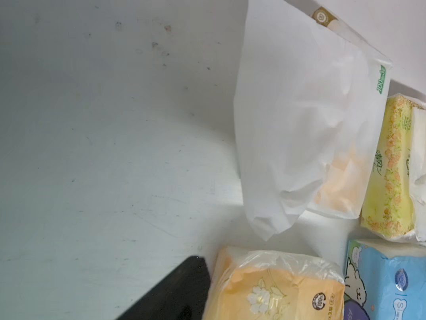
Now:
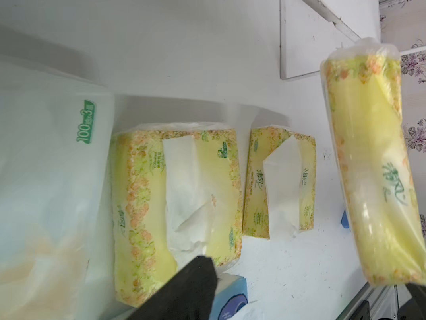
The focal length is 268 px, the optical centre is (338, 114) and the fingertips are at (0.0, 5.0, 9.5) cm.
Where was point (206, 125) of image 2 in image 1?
out of view
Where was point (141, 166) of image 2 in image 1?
[399, 123]
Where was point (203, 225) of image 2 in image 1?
out of view
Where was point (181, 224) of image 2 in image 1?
[416, 179]
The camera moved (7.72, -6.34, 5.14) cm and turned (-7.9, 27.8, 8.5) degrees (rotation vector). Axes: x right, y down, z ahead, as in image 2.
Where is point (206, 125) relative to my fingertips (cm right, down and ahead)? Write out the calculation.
Same point in image 1: out of view, so can't triangulate
Depth by eye ≈ 25.5 cm
Right of the camera = (x - centre x) × depth / focal length = (206 - 338) × 25.5 / 268 = -12.6 cm
Down from the camera = (y - centre y) × depth / focal length = (125 - 114) × 25.5 / 268 = 1.0 cm
From the fingertips = (right, down, depth) - fingertips = (-12.6, 1.0, 25.5) - (0.0, 5.0, 9.5) = (-12.6, -4.0, 16.0) cm
Between the fingers? no
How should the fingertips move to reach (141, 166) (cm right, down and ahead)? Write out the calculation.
Same point in image 1: (399, 123)
Lens distortion: small
Corrected for the turn = (399, 123) rotated by (7.9, -27.8, -8.5) degrees = (264, 86)
Parallax in x = 264 - 141 = 123 px
Pixels from centre = 264 - 338 = -74 px
Depth = (focal length × move right - pixels from centre × move ahead) / parallax = (268 × 7.72 - (-74) × 5.14) / 123 = (2068.96 - (-380.36)) / 123 = 2449.32 / 123 = 19.9 cm
Right of the camera ≈ -14.7 cm
Down from the camera ≈ 3.6 cm
From the fingertips = (right, down, depth) - fingertips = (-14.7, 3.6, 19.9) - (0.0, 5.0, 9.5) = (-14.7, -1.4, 10.4) cm
Between the fingers? no
